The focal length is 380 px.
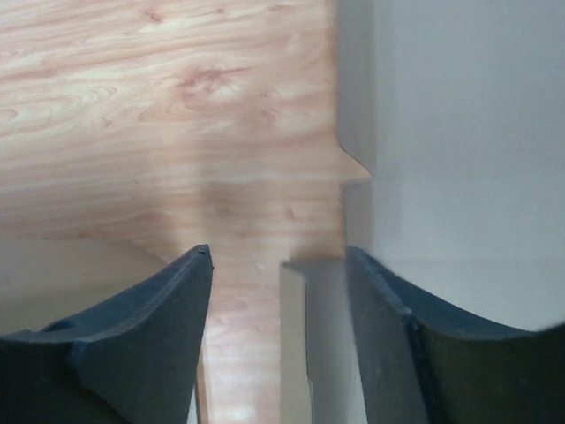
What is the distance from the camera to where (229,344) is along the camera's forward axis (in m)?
0.293

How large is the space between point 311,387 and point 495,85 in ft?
0.837

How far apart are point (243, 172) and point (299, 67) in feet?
0.298

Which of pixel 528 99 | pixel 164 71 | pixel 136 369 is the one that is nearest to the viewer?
pixel 136 369

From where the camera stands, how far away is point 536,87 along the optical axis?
259 millimetres

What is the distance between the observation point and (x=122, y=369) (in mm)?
66

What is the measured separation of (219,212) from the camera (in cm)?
29.5

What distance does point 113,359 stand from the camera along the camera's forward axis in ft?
0.208

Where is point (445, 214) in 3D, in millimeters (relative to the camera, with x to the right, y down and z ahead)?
(116, 2, 270)

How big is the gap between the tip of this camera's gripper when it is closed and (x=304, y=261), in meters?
0.139

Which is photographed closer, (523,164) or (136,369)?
(136,369)

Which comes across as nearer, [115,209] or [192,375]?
[192,375]

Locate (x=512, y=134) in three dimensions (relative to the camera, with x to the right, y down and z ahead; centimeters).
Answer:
(16.0, -5.4, 26.2)

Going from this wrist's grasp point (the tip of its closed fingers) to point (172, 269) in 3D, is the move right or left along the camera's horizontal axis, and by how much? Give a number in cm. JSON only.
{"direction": "left", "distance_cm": 2.6}

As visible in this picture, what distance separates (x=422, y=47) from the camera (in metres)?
0.273

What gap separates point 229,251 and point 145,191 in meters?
0.085

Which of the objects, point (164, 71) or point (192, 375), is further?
point (164, 71)

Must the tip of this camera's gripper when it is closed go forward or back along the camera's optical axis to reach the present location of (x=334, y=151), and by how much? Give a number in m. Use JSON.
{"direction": "forward", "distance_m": 0.134}

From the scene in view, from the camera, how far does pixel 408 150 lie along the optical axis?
0.901 ft

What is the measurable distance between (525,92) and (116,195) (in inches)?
12.43

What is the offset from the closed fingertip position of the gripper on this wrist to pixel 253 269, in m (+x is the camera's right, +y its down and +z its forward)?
(-0.015, 0.027, 0.142)

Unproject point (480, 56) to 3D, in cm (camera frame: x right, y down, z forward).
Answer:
(14.0, -10.9, 26.5)

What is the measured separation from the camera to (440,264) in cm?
27.1

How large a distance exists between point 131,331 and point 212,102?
25.2 cm

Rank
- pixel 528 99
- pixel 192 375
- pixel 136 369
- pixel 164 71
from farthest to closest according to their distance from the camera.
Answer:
pixel 164 71
pixel 528 99
pixel 192 375
pixel 136 369

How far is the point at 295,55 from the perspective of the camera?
28.8 cm

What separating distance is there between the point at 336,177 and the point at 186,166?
0.387 feet
